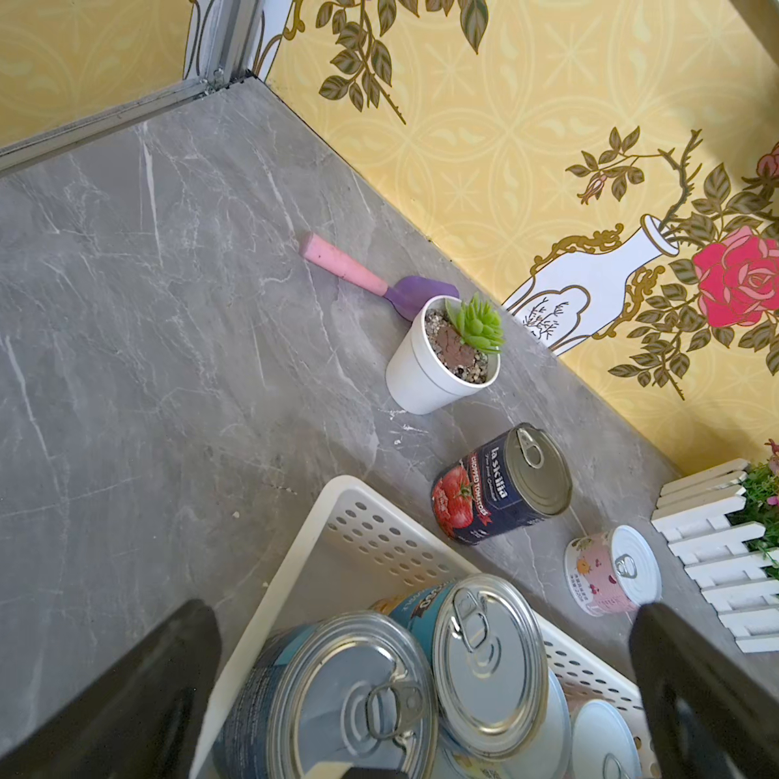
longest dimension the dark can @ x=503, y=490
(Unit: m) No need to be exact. 0.12 m.
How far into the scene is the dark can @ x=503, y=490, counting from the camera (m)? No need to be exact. 0.34 m.
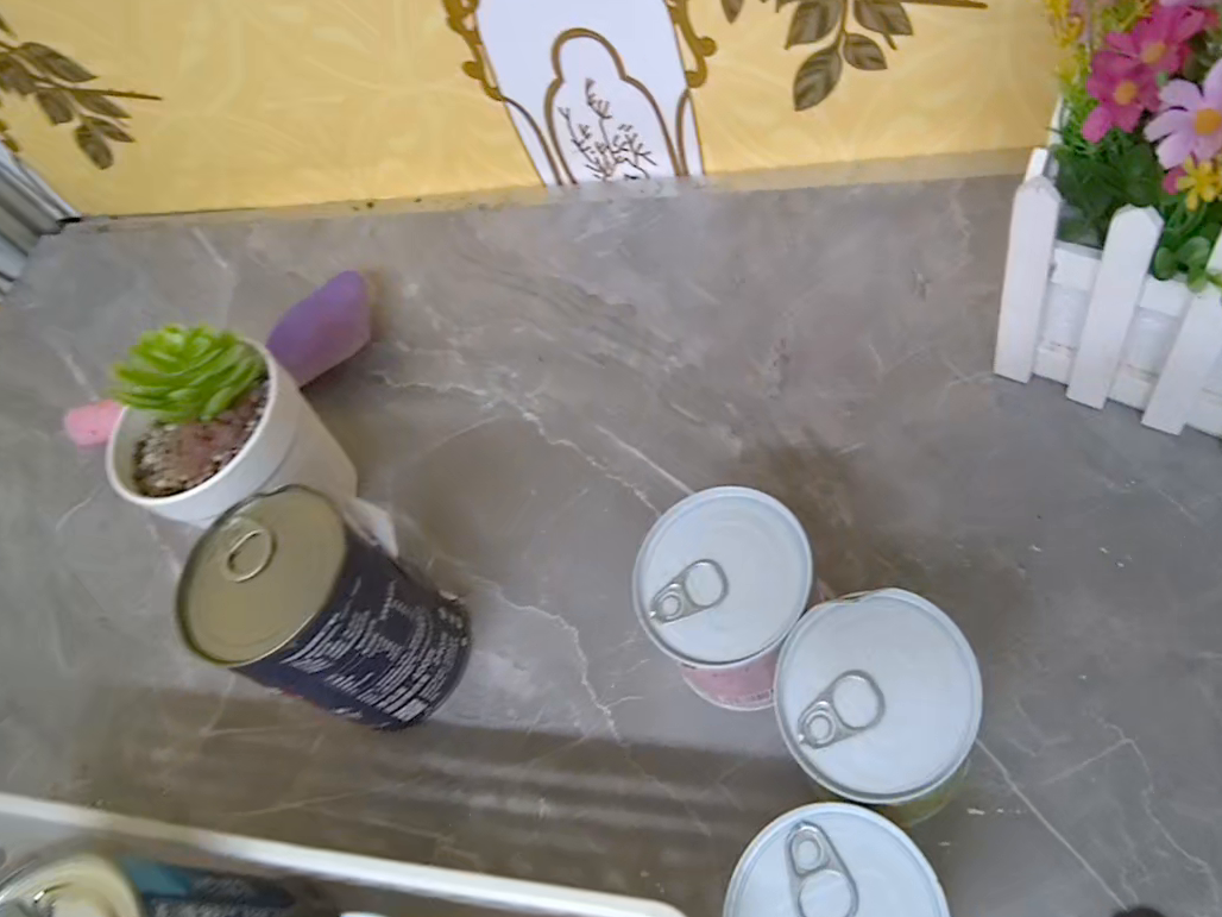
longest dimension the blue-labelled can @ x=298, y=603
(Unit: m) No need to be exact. 0.13 m.
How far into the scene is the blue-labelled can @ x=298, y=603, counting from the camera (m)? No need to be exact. 0.31 m.
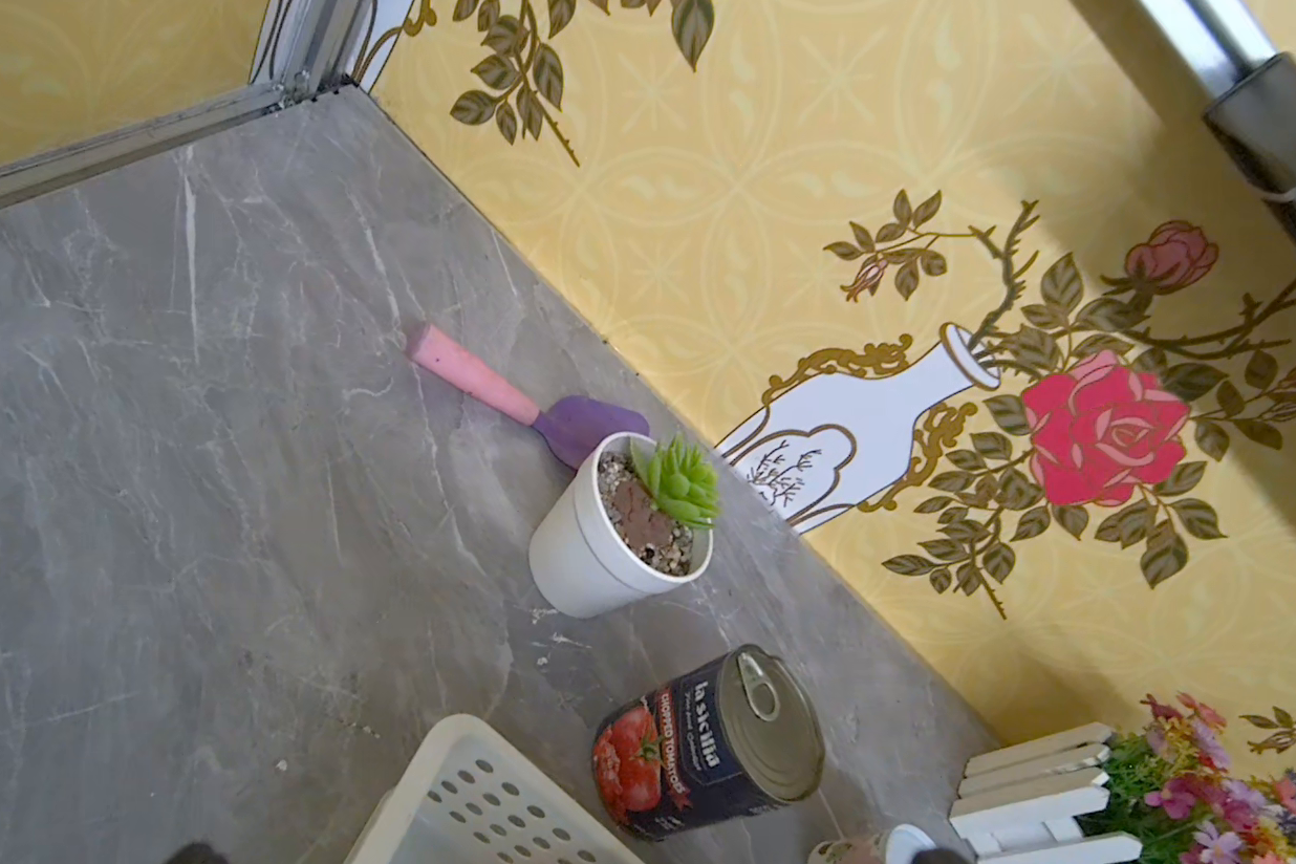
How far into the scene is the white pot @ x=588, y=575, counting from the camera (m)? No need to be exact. 0.41 m.
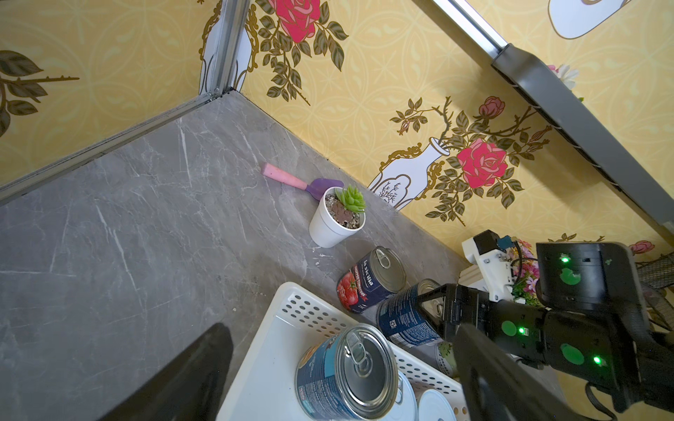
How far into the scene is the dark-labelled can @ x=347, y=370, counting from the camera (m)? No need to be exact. 0.25 m.
